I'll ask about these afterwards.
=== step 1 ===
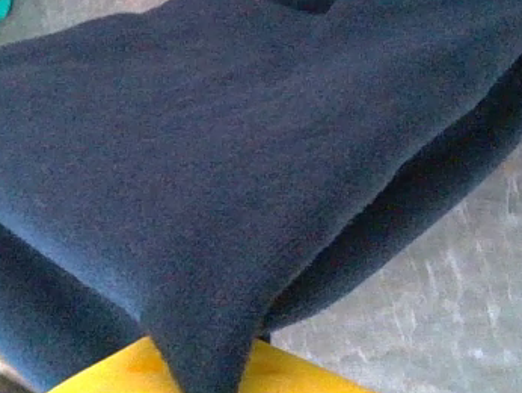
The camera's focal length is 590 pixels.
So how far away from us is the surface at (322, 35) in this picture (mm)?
about 246 millimeters
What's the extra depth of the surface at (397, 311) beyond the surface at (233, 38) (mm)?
about 63 millimeters
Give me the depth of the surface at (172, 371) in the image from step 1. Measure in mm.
about 79 millimeters
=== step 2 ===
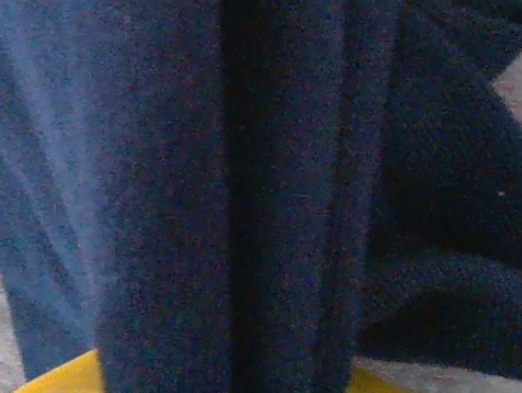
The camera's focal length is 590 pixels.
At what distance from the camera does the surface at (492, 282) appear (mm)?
about 87 millimeters
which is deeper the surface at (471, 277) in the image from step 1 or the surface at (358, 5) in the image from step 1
the surface at (471, 277) in the image from step 1
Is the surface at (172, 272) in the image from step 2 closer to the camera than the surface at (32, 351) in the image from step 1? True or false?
true
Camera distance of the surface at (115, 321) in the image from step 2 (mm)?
about 47 millimeters
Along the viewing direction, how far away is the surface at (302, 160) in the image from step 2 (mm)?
about 53 millimeters
